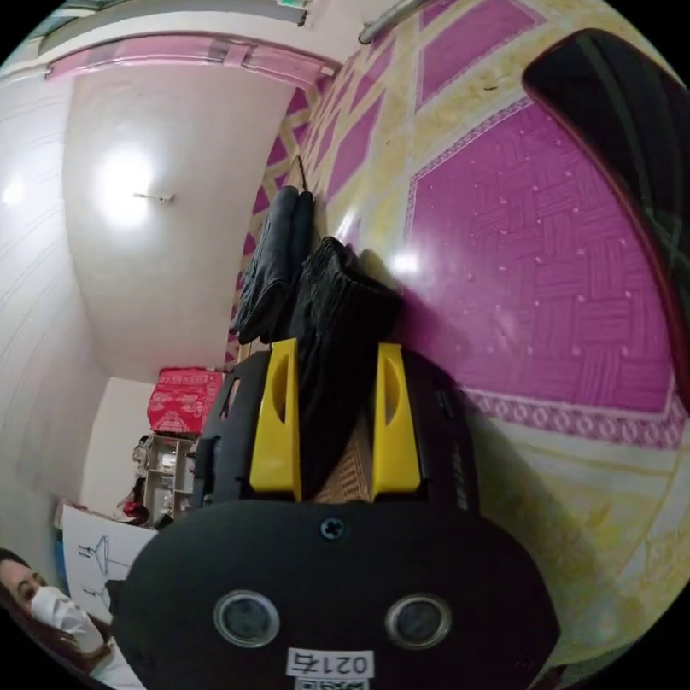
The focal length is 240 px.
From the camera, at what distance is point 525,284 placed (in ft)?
0.317

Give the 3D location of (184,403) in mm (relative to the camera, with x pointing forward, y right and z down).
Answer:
(2871, -2219, 817)

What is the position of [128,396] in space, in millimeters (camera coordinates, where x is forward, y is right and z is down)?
(2819, -3381, 820)

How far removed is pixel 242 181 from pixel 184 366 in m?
2.728

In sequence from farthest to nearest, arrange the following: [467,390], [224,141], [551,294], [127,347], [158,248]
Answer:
[127,347]
[158,248]
[224,141]
[467,390]
[551,294]

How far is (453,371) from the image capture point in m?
0.132

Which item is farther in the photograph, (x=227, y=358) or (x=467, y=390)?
(x=227, y=358)

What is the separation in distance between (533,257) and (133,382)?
460.7 cm

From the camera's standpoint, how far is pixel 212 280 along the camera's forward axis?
7.453 feet

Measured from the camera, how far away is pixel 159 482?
7.919 feet

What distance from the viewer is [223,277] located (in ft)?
7.496

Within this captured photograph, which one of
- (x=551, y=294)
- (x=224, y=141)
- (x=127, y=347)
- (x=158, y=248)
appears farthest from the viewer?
(x=127, y=347)

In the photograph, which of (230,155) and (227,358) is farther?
(227,358)

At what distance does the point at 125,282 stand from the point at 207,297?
1.007 meters

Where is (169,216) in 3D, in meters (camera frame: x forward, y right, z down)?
(1.645, -1.573, -1.152)

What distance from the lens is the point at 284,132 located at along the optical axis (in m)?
1.378

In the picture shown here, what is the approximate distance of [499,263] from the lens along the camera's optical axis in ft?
0.364

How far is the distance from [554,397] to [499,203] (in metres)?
0.109

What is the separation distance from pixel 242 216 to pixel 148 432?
10.552 feet

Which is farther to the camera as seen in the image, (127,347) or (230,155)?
(127,347)

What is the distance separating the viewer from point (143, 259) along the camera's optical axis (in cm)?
183.4

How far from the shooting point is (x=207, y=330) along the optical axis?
2757 mm

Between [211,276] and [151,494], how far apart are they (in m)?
2.964
